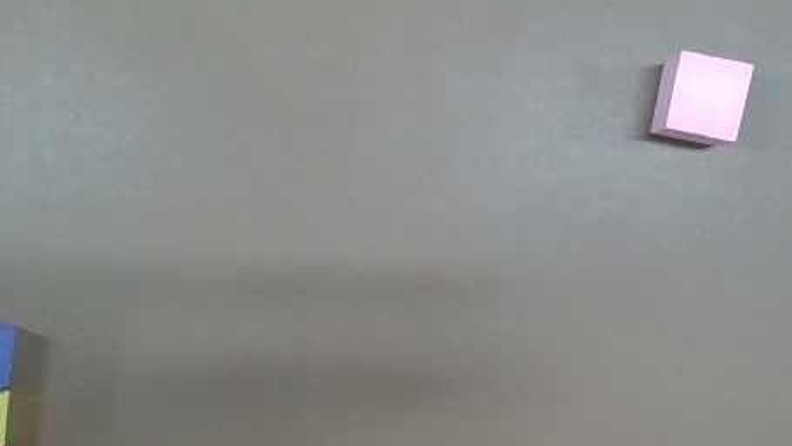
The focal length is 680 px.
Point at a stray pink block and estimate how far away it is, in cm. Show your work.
Pixel: (704, 89)
Edge pixels: (693, 142), (710, 57)
Size in pixels = √((710 − 693)² + (142 − 57)²) = 87 px
Physical size ≈ 6.8 cm
Distance = focal length × physical size / size in pixels = 680 × 6.8 / 87 = 53.1 cm
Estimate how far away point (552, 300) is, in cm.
62.9
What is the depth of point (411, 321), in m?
0.64
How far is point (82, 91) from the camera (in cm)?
61.2
